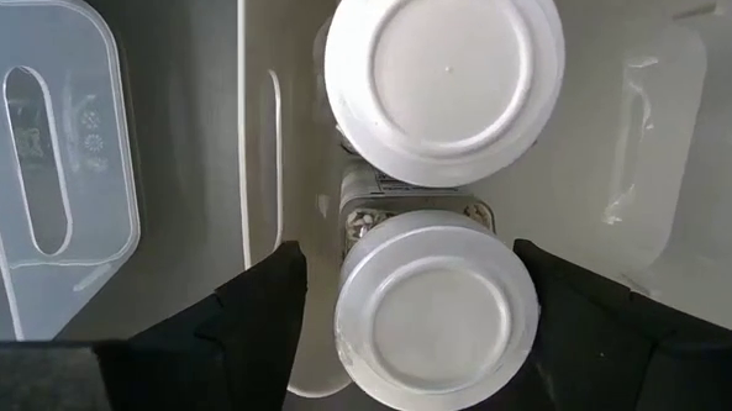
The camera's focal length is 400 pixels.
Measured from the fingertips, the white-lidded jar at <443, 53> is 0.06 m away.
